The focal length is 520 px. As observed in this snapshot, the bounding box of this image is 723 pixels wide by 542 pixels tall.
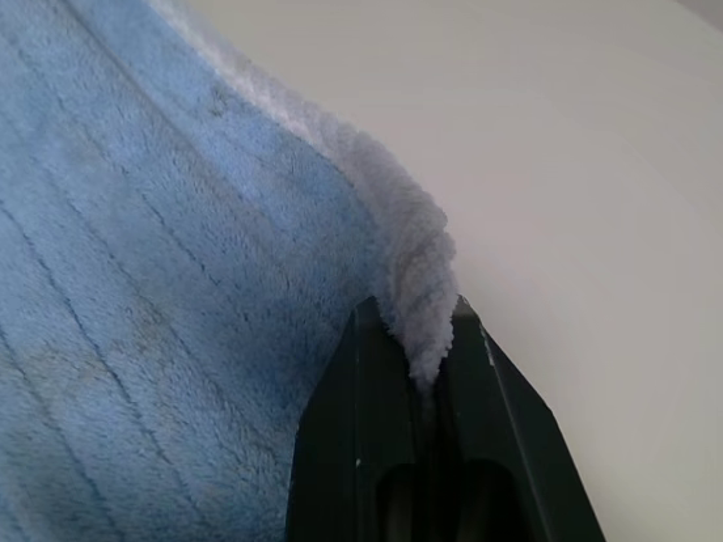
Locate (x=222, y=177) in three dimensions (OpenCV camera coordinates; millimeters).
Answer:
(-30, -20, 110)

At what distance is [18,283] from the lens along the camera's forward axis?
9.7cm

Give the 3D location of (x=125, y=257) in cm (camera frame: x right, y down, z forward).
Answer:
(-4.7, -0.3, 10.2)

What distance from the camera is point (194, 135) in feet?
0.378

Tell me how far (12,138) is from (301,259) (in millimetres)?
73

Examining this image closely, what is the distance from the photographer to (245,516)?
80 millimetres

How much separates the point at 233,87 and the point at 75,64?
41 millimetres

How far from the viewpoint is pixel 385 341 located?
0.071m

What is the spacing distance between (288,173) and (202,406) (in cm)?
5.0

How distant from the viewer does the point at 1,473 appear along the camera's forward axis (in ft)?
0.268

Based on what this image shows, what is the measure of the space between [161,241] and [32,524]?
2.09 inches

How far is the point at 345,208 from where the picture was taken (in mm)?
104

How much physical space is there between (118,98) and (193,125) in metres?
0.021

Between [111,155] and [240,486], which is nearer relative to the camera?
[240,486]

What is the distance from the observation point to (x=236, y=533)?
79 millimetres

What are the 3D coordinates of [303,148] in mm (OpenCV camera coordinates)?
(-13, -26, 112)

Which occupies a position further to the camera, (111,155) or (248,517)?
(111,155)

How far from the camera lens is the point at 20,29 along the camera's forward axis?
0.424ft

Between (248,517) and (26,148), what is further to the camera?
(26,148)

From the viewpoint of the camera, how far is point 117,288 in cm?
9.8
